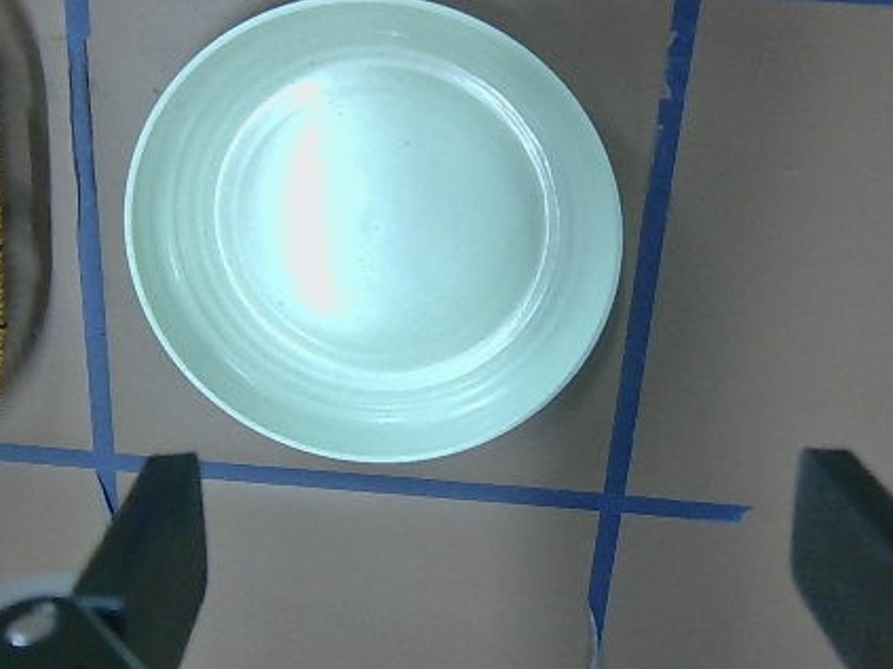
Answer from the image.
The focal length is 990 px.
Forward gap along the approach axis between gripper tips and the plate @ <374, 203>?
9.9 in
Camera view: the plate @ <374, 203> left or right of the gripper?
Left
